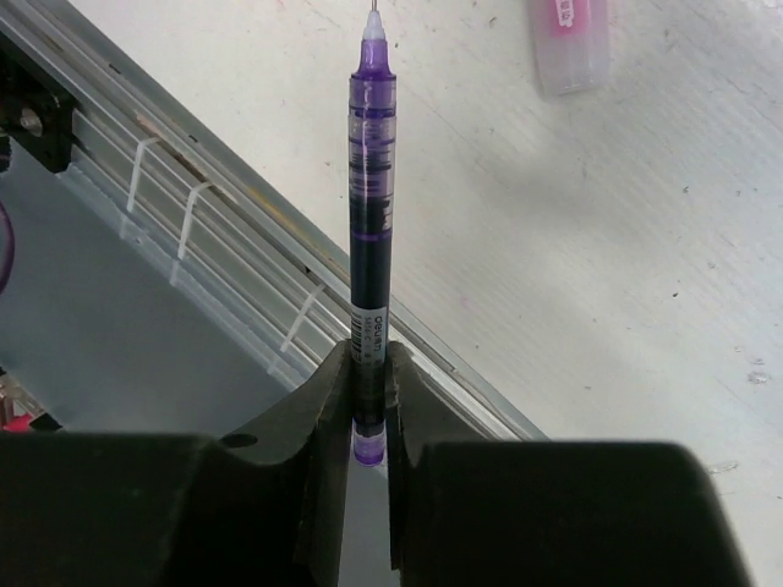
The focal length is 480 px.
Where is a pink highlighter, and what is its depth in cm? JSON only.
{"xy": [569, 27], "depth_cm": 15.8}
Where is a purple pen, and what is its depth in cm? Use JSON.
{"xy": [373, 84], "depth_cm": 9.0}
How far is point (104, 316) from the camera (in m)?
0.438
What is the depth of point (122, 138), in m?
0.320
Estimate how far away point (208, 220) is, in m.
0.317
